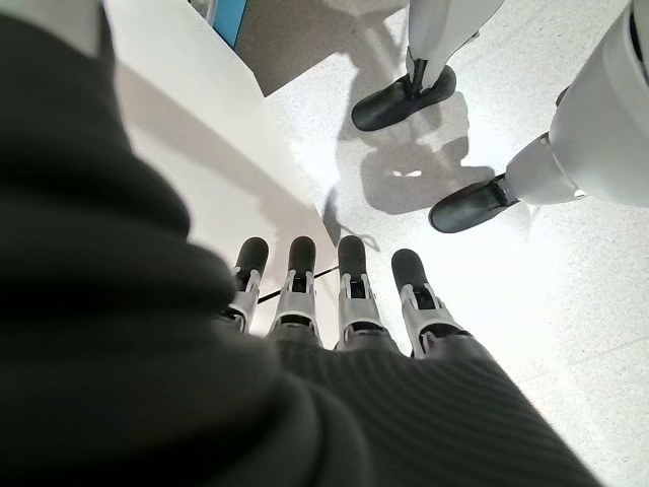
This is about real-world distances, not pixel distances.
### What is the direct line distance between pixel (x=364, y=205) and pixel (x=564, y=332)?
37.9 centimetres.

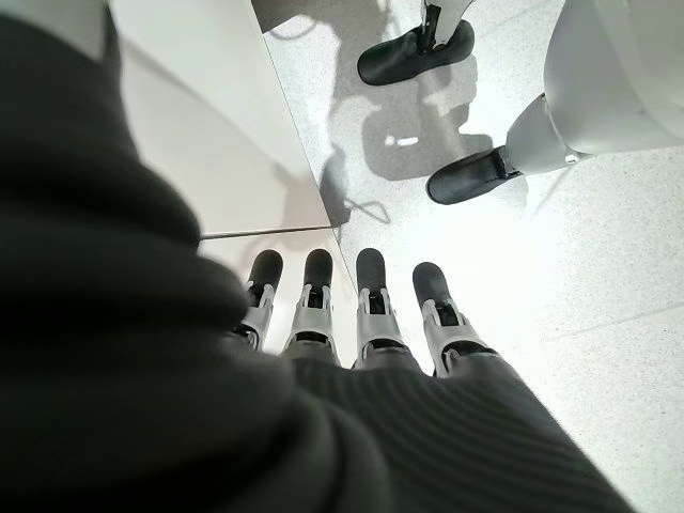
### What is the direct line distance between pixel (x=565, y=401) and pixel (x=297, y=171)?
57.6 centimetres.

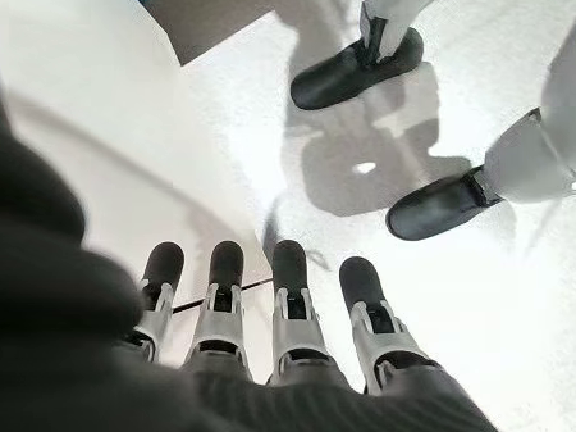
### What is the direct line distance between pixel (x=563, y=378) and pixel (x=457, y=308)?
14.4 centimetres.

